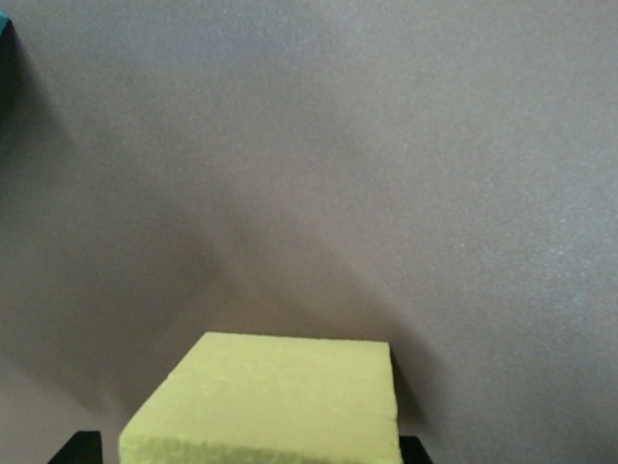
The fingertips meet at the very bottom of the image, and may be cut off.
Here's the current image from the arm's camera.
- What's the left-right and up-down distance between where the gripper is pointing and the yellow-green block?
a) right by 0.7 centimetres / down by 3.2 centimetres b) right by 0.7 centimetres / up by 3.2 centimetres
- b) right by 0.7 centimetres / up by 3.2 centimetres
